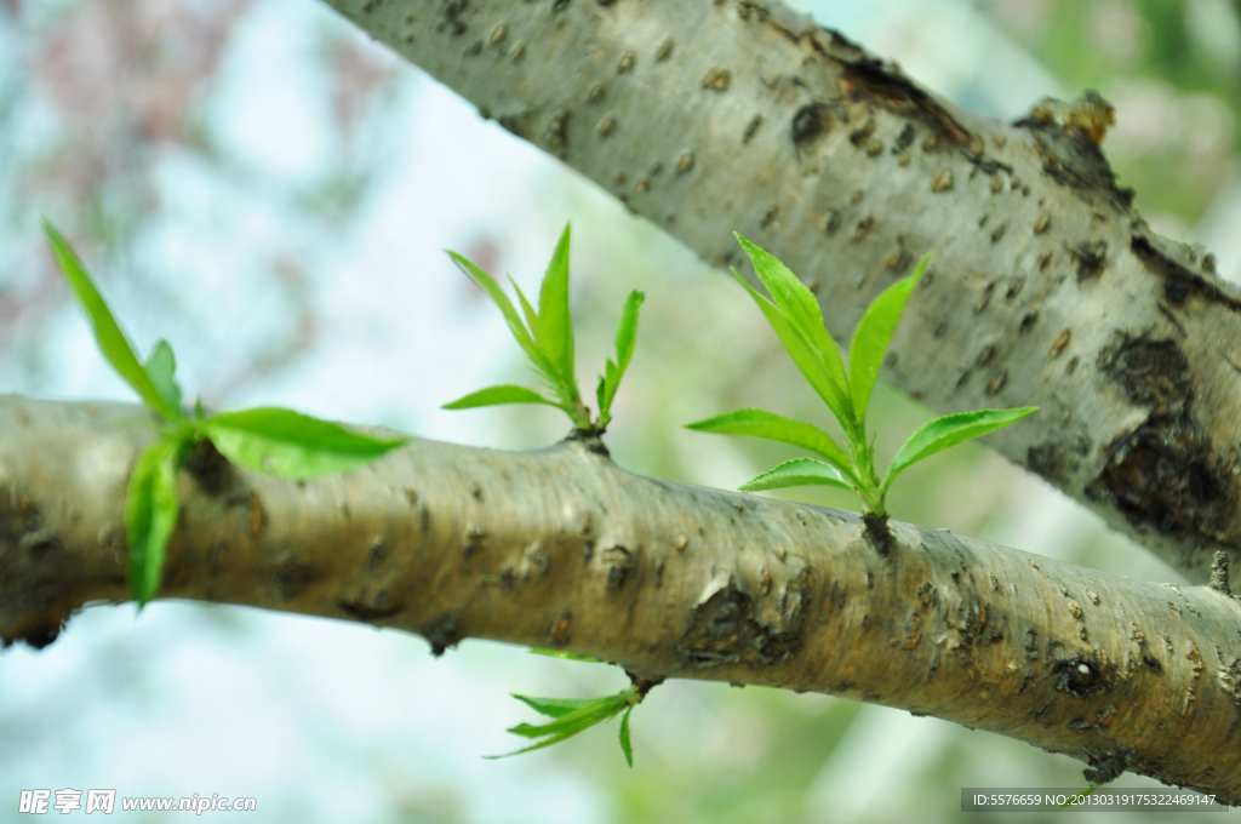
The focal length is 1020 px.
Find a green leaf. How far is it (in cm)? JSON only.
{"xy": [292, 444], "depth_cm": 18.4}
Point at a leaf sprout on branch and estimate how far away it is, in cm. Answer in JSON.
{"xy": [196, 428], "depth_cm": 18.9}
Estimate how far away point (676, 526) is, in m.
0.235
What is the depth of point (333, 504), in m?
0.201
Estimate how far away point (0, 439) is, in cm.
18.5
